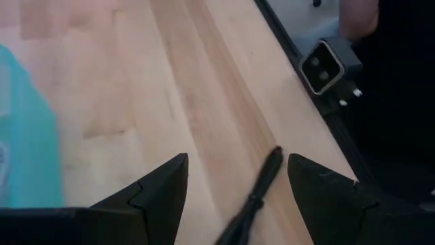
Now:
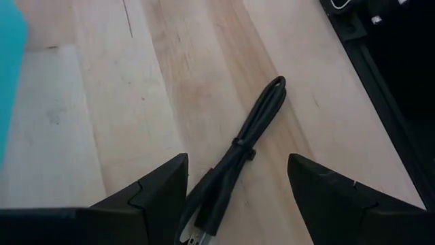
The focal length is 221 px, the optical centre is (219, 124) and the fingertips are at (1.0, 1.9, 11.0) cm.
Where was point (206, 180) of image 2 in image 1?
[233, 225]
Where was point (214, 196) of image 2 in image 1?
[238, 237]
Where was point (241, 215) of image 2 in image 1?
out of view
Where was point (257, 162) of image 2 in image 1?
[265, 211]
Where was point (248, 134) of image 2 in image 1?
[258, 190]
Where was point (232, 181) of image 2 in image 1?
[249, 224]
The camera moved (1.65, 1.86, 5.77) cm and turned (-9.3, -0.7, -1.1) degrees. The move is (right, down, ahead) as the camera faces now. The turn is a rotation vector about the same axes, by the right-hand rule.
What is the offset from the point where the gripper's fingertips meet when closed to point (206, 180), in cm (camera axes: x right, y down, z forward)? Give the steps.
Same point in image 1: (233, 225)
Lens distortion: small
Corrected for the turn = (233, 225) rotated by (9.3, 0.7, 1.1) degrees = (233, 185)
Shift in x = 233 - 206 = 27 px
Pixels from centre = 233 - 219 = 14 px
Depth = (focal length * move right - pixels from centre * move ahead) / shift = (221 * 1.65 - 14 * 5.77) / 27 = (364.65 - 80.78) / 27 = 283.87 / 27 = 10.5 cm
Right of the camera = (x - centre x) * depth / focal length = (206 - 219) * 10.5 / 221 = -0.6 cm
Down from the camera = (y - centre y) * depth / focal length = (180 - 124) * 10.5 / 221 = 2.7 cm
Offset = (right, down, depth) - fingertips = (-0.6, 2.7, 10.5) - (1.0, 1.9, 11.0) = (-1.6, 0.8, -0.5) cm
Is that point where the fingertips would close? yes
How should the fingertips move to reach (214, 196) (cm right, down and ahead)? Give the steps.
Same point in image 1: (238, 237)
Lens distortion: small
Corrected for the turn = (238, 237) rotated by (9.3, 0.7, 1.1) degrees = (238, 195)
Shift in x = 238 - 214 = 24 px
Pixels from centre = 238 - 219 = 19 px
Depth = (focal length * move right - pixels from centre * move ahead) / shift = (221 * 1.65 - 19 * 5.77) / 24 = (364.65 - 109.63) / 24 = 255.02 / 24 = 10.6 cm
Right of the camera = (x - centre x) * depth / focal length = (214 - 219) * 10.6 / 221 = -0.2 cm
Down from the camera = (y - centre y) * depth / focal length = (196 - 124) * 10.6 / 221 = 3.5 cm
Offset = (right, down, depth) - fingertips = (-0.2, 3.5, 10.6) - (1.0, 1.9, 11.0) = (-1.2, 1.6, -0.4) cm
Is that point where the fingertips would close? maybe
